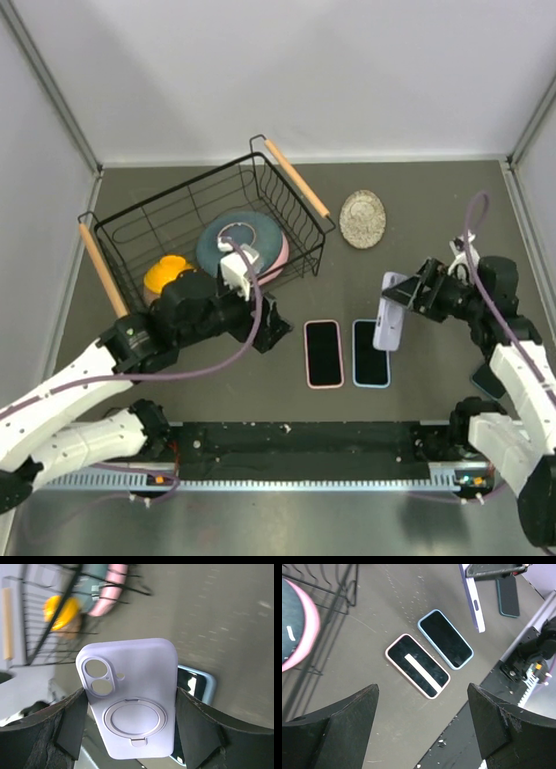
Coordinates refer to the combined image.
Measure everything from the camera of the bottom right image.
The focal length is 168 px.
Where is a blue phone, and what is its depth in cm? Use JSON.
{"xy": [446, 638], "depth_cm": 41.5}
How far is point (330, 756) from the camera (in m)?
0.075
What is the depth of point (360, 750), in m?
0.111
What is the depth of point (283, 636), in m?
0.265
